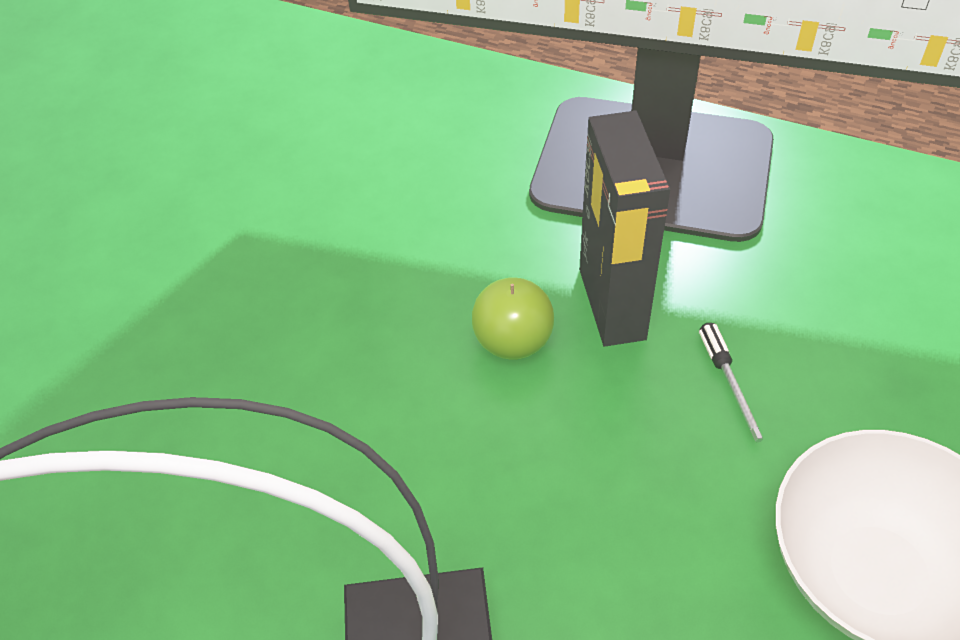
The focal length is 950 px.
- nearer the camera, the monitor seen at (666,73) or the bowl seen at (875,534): The bowl
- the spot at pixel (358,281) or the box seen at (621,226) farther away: The spot at pixel (358,281)
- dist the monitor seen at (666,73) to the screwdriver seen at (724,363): 27.3 centimeters
